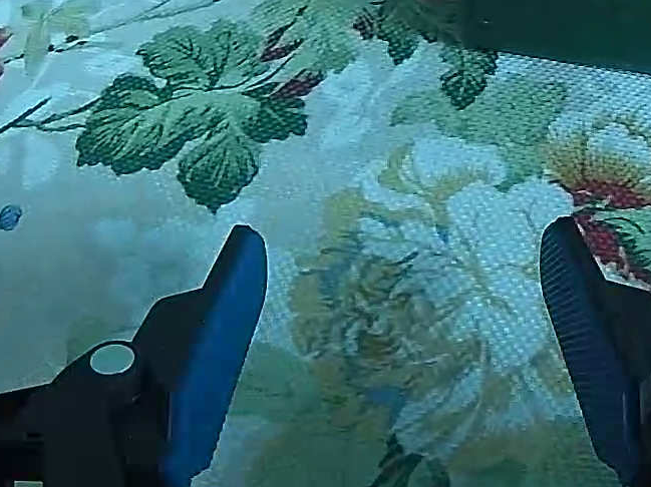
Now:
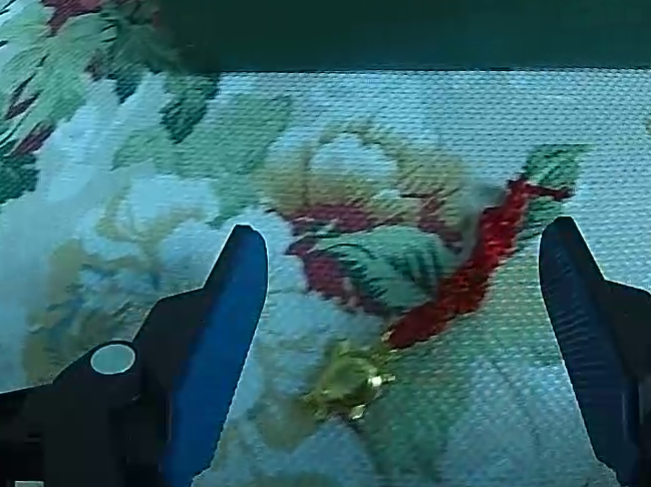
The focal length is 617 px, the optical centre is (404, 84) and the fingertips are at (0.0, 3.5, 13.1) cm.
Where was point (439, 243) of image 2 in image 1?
out of view
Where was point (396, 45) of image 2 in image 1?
out of view
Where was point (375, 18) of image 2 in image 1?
[643, 26]
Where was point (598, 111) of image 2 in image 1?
out of view
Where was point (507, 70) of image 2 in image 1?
out of view
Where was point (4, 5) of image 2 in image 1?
out of view
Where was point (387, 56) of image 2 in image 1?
[646, 62]
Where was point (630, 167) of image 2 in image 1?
out of view
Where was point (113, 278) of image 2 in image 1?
[398, 228]
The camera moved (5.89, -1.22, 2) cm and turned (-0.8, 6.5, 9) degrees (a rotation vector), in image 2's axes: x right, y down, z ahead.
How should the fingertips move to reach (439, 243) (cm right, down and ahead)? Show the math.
Same point in image 1: out of view, so can't triangulate
Depth ≈ 14.3 cm
Right of the camera = (x - centre x) · depth / focal length = (439 - 404) · 14.3 / 617 = 0.8 cm
Down from the camera = (y - centre y) · depth / focal length = (243 - 84) · 14.3 / 617 = 3.7 cm
Offset = (right, down, depth) - fingertips = (0.8, 3.7, 14.3) - (0.0, 3.5, 13.1) = (0.8, 0.2, 1.2) cm
Would closing now pinch that exact spot? maybe
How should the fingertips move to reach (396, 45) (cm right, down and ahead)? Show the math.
Same point in image 1: out of view, so can't triangulate
Depth ≈ 16.5 cm
Right of the camera = (x - centre x) · depth / focal length = (396 - 404) · 16.5 / 617 = -0.2 cm
Down from the camera = (y - centre y) · depth / focal length = (45 - 84) · 16.5 / 617 = -1.0 cm
Offset = (right, down, depth) - fingertips = (-0.2, -1.0, 16.5) - (0.0, 3.5, 13.1) = (-0.2, -4.5, 3.4) cm
Would closing now pinch that exact spot? no
